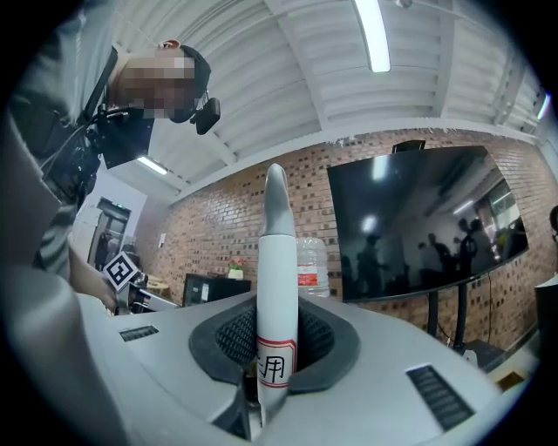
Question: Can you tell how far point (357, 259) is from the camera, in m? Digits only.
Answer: 0.514

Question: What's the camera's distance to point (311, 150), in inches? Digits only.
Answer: 56.5

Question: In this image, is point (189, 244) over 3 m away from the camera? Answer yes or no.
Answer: No.

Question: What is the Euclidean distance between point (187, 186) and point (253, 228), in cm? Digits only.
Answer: 260.9

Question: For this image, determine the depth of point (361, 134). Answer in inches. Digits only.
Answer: 47.8

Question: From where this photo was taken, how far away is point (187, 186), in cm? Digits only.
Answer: 284.7

